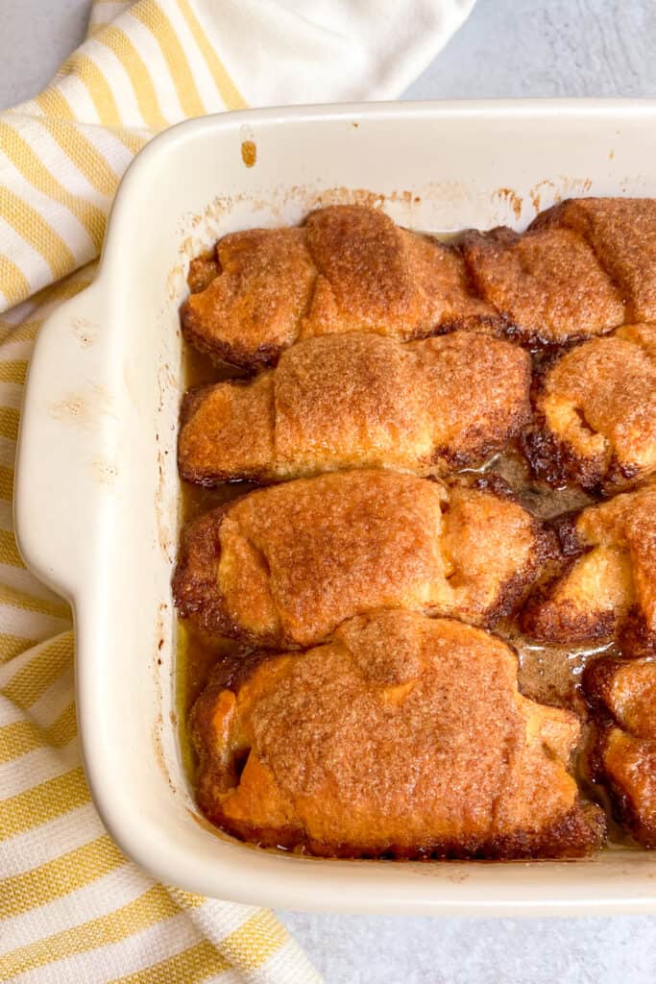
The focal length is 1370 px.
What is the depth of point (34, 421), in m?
0.410
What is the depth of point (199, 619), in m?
0.457
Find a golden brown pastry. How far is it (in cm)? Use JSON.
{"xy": [393, 750], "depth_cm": 41.1}
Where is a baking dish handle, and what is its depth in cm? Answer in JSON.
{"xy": [64, 447], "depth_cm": 41.0}
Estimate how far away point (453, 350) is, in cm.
46.7
